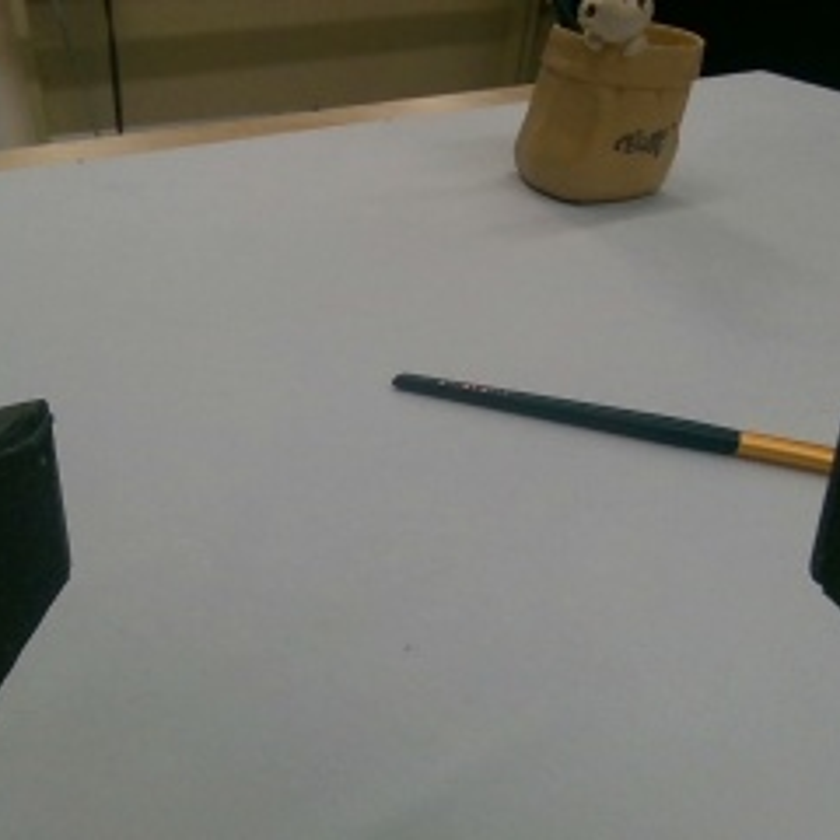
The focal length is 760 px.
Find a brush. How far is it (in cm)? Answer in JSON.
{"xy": [600, 418], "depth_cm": 24.4}
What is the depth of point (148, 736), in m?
0.157
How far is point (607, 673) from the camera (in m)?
0.174
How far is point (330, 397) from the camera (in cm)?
25.3
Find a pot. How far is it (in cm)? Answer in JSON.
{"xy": [607, 117], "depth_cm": 37.2}
